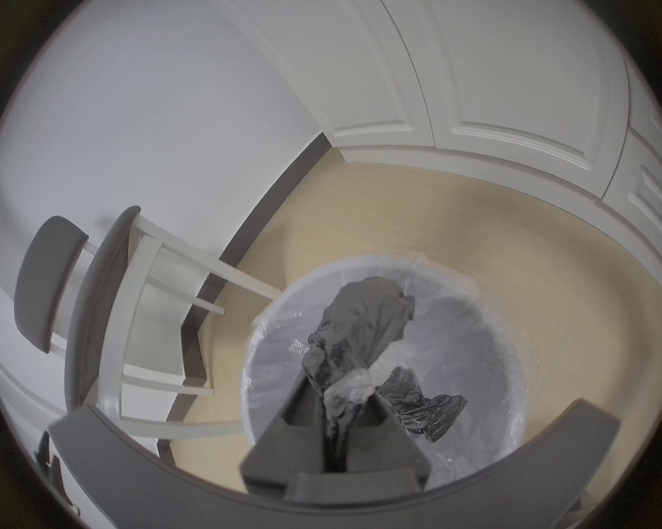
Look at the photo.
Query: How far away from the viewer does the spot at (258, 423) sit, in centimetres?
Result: ~13.4 centimetres
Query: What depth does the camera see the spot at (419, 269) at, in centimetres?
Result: ~11.5 centimetres
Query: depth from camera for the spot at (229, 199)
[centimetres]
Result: ~64.1 centimetres
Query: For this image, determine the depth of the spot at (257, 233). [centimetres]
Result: ~78.2 centimetres
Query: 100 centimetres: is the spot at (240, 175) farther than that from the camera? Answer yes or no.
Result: no
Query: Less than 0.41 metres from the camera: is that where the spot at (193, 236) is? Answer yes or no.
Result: no
